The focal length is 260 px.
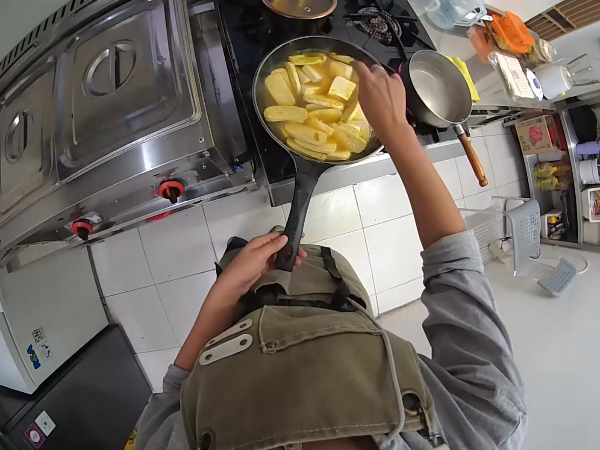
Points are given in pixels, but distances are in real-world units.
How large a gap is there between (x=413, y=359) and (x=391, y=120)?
1.027 ft

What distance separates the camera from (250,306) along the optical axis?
0.41 metres

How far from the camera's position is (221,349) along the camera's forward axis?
0.776ft

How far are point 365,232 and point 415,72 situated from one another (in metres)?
0.98

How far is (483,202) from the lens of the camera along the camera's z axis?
1538 mm

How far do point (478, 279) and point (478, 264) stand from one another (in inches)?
0.86

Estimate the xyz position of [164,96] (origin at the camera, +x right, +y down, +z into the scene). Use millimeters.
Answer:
(-190, -183, 302)

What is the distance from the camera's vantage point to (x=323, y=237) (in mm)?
1407

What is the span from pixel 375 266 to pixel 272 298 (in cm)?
113.0

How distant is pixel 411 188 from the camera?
0.35 metres

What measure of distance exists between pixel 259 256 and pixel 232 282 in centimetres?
5.5

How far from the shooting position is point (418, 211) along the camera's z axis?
35.8 centimetres

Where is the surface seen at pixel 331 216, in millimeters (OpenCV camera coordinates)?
(168, -49, 1410)

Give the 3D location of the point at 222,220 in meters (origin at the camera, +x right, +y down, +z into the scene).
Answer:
(-0.408, -0.023, 1.341)

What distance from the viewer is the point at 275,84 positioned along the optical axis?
467 mm

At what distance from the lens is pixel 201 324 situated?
356mm

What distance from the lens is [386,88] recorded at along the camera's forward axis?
1.090 ft
